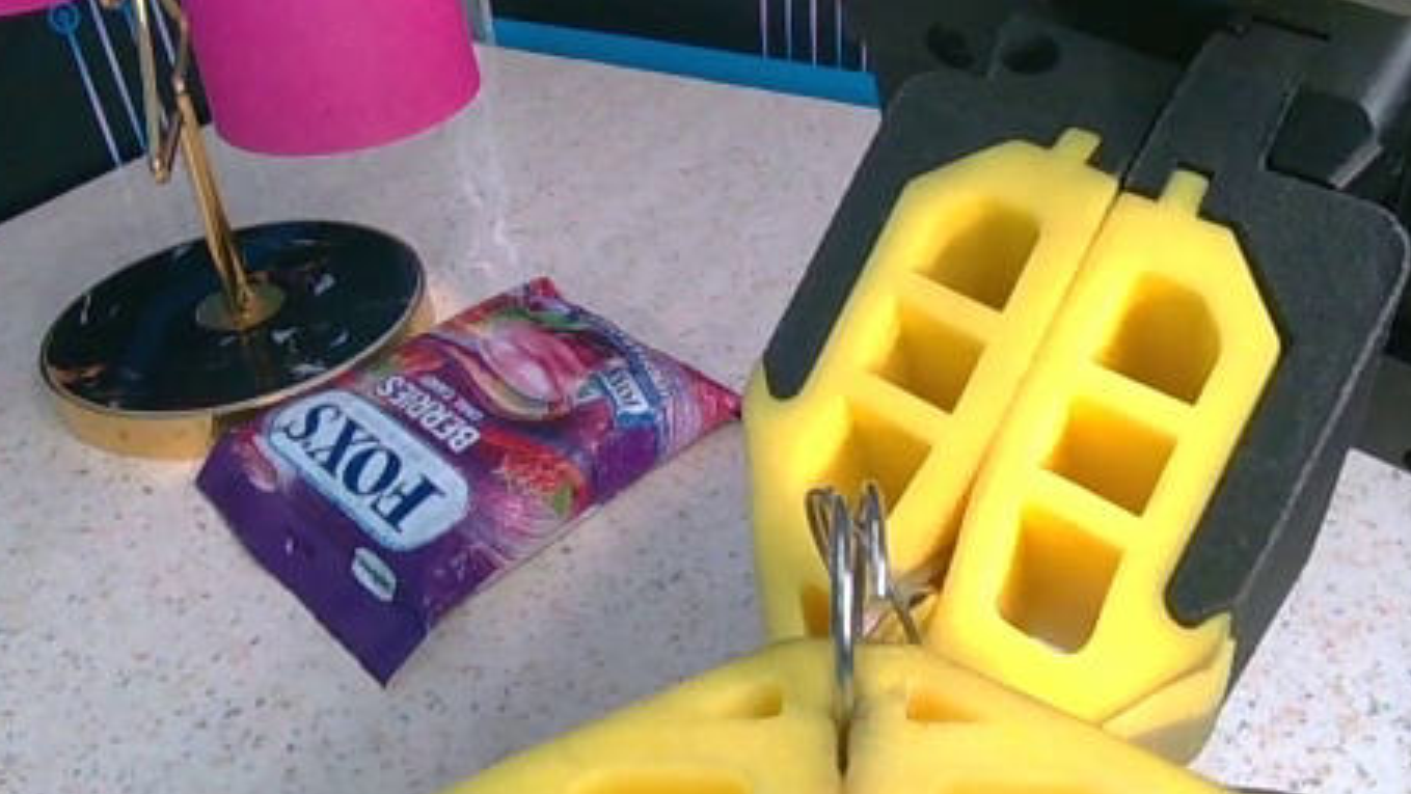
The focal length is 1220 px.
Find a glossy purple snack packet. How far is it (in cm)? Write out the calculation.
Location: (387, 490)
Opposite edges: (280, 578), (613, 326)
Apparent size = √((613 − 280)² + (578 − 326)²) = 418 px
Actual size ≈ 14.9 cm
Distance from the camera = focal length × actual size / apparent size = 1220 × 14.9 / 418 = 43.5 cm
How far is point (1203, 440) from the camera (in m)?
0.104
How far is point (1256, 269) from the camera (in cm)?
10.8
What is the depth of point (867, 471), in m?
0.121
